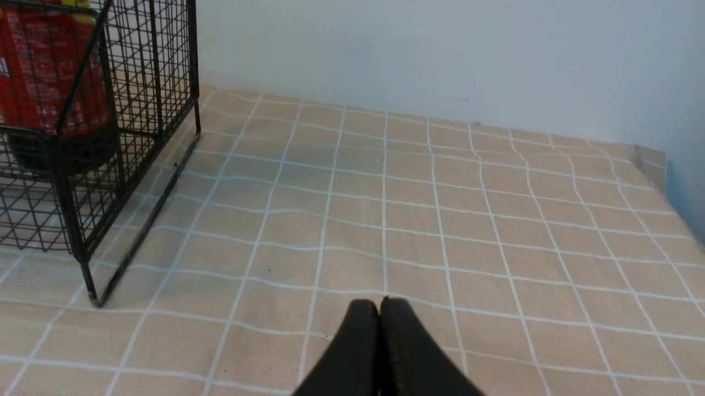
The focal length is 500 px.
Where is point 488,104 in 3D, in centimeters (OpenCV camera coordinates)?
(16.9, -12.2, 62.1)

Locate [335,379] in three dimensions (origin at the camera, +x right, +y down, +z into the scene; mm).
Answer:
(-3, 29, 80)

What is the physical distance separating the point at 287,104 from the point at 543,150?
316mm

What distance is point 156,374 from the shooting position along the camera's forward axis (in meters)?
0.300

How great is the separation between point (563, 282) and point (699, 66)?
35.9cm

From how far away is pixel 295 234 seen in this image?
16.66 inches

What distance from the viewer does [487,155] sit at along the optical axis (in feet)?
1.894

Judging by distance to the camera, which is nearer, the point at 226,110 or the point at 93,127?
the point at 93,127

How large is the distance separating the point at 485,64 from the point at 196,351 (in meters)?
0.455

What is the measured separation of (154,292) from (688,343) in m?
0.396

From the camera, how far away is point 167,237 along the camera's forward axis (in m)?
0.397

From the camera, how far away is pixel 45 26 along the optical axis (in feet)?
1.087

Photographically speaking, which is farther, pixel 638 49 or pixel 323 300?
pixel 638 49

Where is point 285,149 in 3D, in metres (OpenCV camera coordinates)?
(-0.072, -0.057, 0.531)

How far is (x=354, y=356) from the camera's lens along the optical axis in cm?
8.8

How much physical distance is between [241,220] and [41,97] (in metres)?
0.171

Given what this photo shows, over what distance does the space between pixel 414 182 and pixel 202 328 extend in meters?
0.263

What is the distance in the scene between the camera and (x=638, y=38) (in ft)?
1.848

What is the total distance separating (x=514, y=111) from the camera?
0.626 metres

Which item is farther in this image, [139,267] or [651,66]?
[651,66]

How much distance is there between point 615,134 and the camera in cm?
63.8
